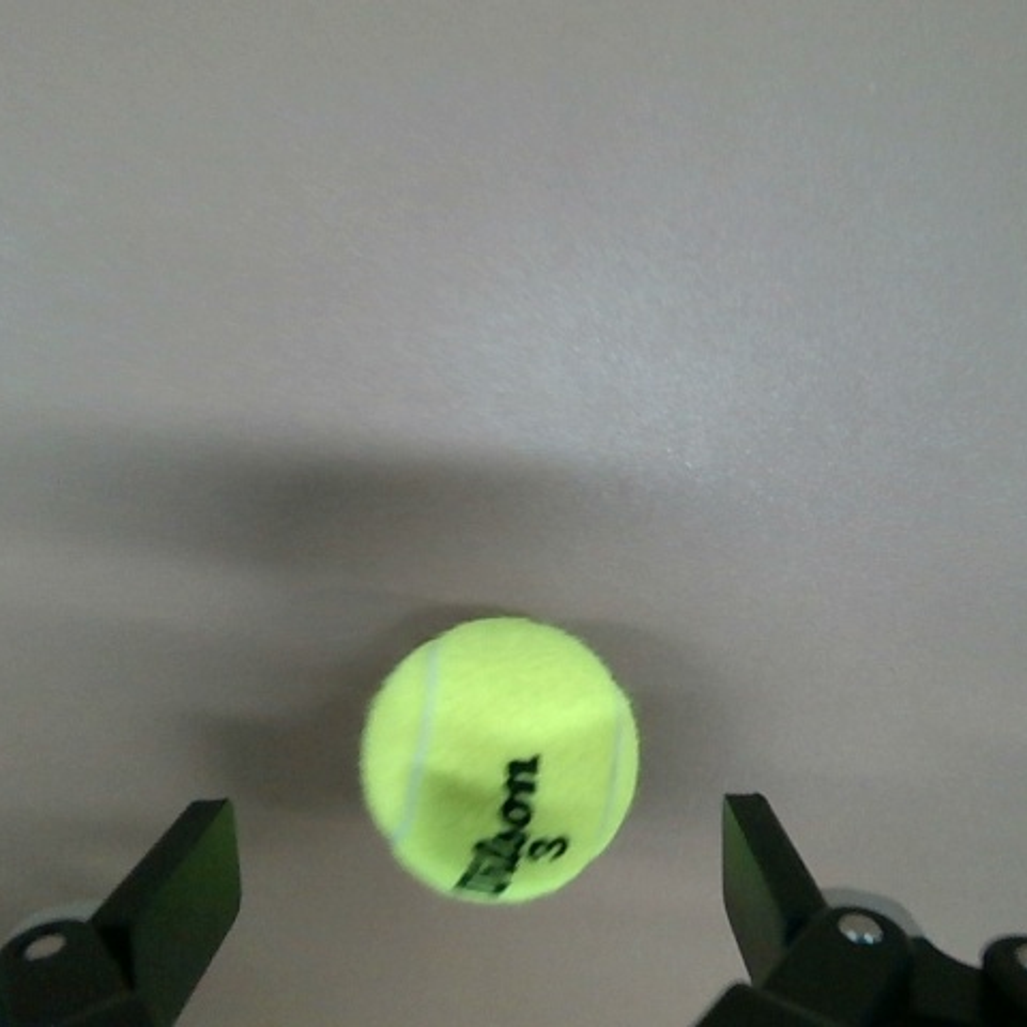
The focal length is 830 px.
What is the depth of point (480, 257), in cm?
22.6
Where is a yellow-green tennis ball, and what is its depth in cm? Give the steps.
Location: (499, 749)
Opposite edges: (382, 829), (621, 691)
Apparent span = √((621 - 382)² + (829 - 691)²) = 276 px
Actual span ≈ 6.8 cm
Distance = focal length × actual span / apparent span = 830 × 6.8 / 276 = 20.4 cm
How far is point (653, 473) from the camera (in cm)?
23.3
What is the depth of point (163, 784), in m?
0.238
